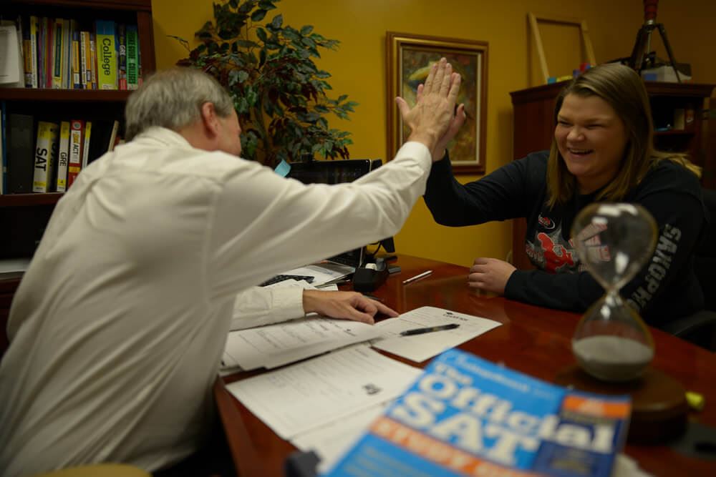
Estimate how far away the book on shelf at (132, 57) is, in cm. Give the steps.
Endpoints: (132, 26), (133, 89)
Real span ~ 28.1 cm
Span in pixels = sqrt((133 - 132)**2 + (89 - 26)**2) = 63 px
Focal length ~ 470 px
Depth = focal length * real span / span in pixels = 470 * 28.1 / 63 = 209.6 cm
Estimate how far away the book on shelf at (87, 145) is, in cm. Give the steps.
Endpoints: (88, 121), (84, 168)
Real span ~ 20.7 cm
Span in pixels = sqrt((88 - 84)**2 + (168 - 121)**2) = 47 px
Depth = focal length * real span / span in pixels = 470 * 20.7 / 47 = 207.0 cm
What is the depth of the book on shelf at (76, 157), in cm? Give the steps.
Endpoints: (75, 119), (71, 185)
Real span ~ 28.9 cm
Span in pixels = sqrt((75 - 71)**2 + (185 - 119)**2) = 66 px
Depth = focal length * real span / span in pixels = 470 * 28.9 / 66 = 205.8 cm
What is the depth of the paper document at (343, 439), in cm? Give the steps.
Endpoints: (291, 443), (390, 403)
Real span ~ 14.6 cm
Span in pixels = sqrt((390 - 291)**2 + (443 - 403)**2) = 107 px
Depth = focal length * real span / span in pixels = 470 * 14.6 / 107 = 64.1 cm
